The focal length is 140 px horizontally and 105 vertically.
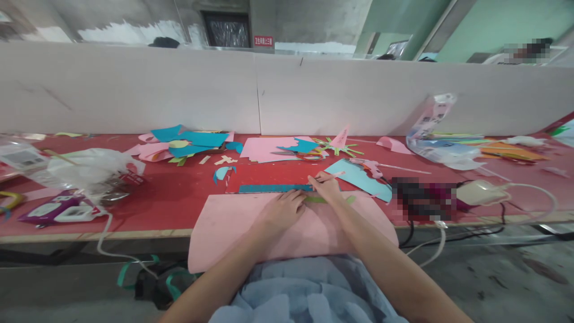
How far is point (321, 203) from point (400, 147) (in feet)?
1.90

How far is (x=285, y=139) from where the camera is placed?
696 millimetres

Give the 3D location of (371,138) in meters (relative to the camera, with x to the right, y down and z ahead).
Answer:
(0.492, -0.164, 0.763)

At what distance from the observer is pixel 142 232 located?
29.7 cm

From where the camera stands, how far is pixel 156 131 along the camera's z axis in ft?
2.04

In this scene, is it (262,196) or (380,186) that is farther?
(380,186)

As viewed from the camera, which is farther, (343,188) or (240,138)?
(240,138)

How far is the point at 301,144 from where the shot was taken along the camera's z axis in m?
0.65

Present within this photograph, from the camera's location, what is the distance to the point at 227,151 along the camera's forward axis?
589 mm

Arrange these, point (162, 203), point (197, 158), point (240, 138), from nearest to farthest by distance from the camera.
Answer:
1. point (162, 203)
2. point (197, 158)
3. point (240, 138)

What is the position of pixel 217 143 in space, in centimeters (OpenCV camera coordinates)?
(-27.3, -10.1, 61.1)

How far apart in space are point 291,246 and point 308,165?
0.32 meters

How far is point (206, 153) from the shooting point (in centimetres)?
57.3

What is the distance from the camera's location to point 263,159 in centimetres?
54.6

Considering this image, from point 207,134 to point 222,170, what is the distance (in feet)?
1.04

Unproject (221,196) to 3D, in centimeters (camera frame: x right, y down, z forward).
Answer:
(-16.3, 13.1, 38.9)

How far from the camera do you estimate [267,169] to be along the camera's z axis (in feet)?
1.61

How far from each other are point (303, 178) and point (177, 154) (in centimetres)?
48.2

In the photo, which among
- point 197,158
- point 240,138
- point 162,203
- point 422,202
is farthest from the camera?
point 240,138

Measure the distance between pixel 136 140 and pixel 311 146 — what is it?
82.5 cm

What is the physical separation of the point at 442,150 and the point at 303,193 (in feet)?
2.12

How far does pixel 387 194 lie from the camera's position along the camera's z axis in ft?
1.39

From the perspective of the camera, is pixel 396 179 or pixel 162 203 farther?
pixel 396 179
